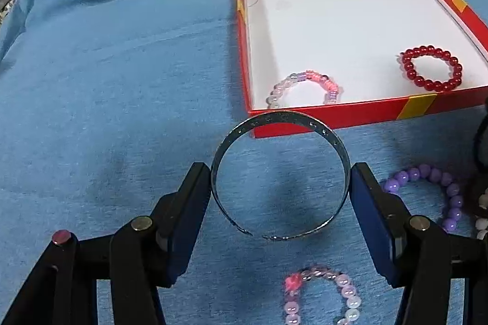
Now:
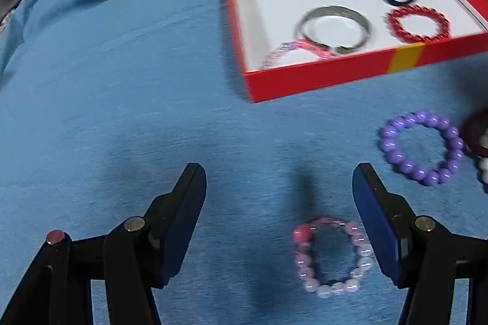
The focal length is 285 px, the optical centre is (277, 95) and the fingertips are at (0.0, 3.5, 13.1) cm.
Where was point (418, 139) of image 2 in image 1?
[420, 195]
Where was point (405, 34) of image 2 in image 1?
[417, 77]
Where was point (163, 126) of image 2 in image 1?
[159, 152]
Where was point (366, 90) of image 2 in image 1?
[372, 137]
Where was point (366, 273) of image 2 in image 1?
[351, 323]
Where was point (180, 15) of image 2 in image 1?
[188, 28]
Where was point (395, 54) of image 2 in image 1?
[406, 103]
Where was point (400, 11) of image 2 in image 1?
[414, 50]
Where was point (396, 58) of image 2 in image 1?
[406, 107]
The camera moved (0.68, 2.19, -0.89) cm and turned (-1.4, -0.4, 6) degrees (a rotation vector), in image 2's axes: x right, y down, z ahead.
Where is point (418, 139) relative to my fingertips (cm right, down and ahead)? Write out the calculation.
In image 1: (420, 195)
Lens distortion: too large to triangulate
Estimated depth ≈ 17.6 cm
Right of the camera ≈ 9.7 cm
Down from the camera ≈ 3.0 cm
Offset = (right, down, depth) - fingertips = (9.7, 3.0, 17.6) - (0.0, 3.5, 13.1) = (9.7, -0.5, 4.5) cm
Would the fingertips close on that exact spot? no
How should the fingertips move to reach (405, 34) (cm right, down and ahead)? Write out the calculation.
In image 1: (417, 77)
Lens distortion: too large to triangulate
Estimated depth ≈ 23.6 cm
Right of the camera ≈ 11.7 cm
Down from the camera ≈ -5.6 cm
Offset = (right, down, depth) - fingertips = (11.7, -5.6, 23.6) - (0.0, 3.5, 13.1) = (11.7, -9.1, 10.5) cm
Would the fingertips close on that exact spot? no
